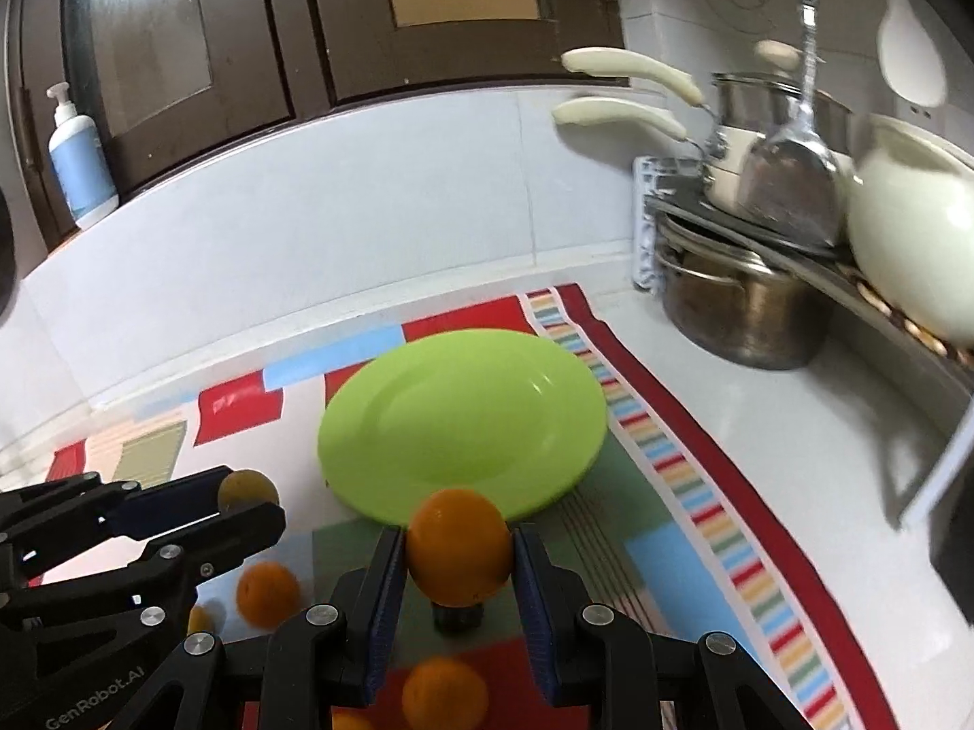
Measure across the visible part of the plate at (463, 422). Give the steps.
Actual size ≈ 21.6 cm
Edges: (318, 434), (608, 419)
Size in the image = √((608 − 318)² + (434 − 419)²) = 290 px
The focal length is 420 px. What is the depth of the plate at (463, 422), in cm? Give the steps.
Distance from the camera = focal length × actual size / size in the image = 420 × 21.6 / 290 = 31.3 cm
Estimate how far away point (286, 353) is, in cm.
40.9
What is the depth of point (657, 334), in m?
0.384
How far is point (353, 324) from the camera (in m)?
0.412
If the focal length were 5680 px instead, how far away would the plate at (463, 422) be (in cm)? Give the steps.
Distance from the camera = focal length × actual size / size in the image = 5680 × 21.6 / 290 = 423.1 cm
